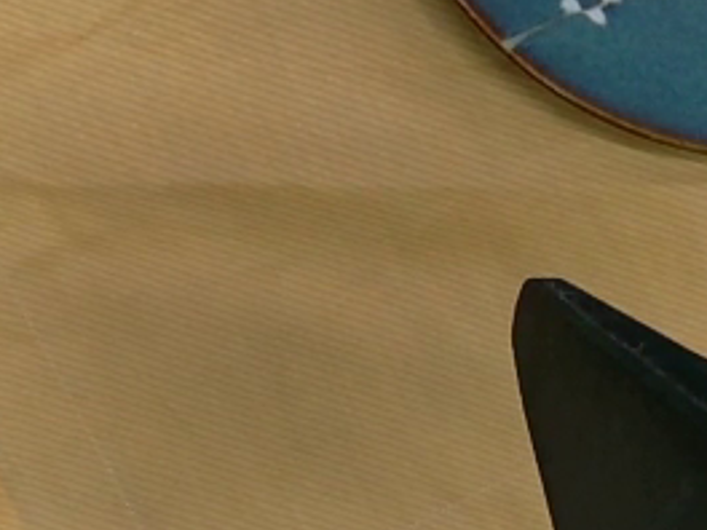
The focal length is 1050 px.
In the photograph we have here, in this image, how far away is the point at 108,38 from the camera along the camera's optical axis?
27.8cm

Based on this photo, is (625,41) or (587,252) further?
(587,252)

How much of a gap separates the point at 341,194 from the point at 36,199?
0.279ft

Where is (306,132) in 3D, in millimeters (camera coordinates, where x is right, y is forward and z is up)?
(-13, 287, 37)

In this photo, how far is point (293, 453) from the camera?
0.31 metres

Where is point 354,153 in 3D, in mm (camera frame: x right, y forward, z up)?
(0, 289, 31)

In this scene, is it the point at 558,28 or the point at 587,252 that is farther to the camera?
the point at 587,252

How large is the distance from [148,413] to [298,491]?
0.160 ft

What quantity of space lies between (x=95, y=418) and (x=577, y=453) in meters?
0.20

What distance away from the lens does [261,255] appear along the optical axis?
0.963 ft

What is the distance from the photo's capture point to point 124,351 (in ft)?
0.97

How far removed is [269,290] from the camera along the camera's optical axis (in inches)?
11.65

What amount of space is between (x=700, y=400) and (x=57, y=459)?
234 millimetres

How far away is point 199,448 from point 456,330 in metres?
0.08

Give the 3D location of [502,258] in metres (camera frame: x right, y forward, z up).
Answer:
(0.041, 0.300, 0.002)

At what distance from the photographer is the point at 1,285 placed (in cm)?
28.8

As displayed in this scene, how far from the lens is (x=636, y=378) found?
0.11m

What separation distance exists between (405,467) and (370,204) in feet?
0.25

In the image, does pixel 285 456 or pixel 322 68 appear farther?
pixel 285 456

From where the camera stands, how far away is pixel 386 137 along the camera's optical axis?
0.951 ft

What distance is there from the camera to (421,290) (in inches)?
11.82
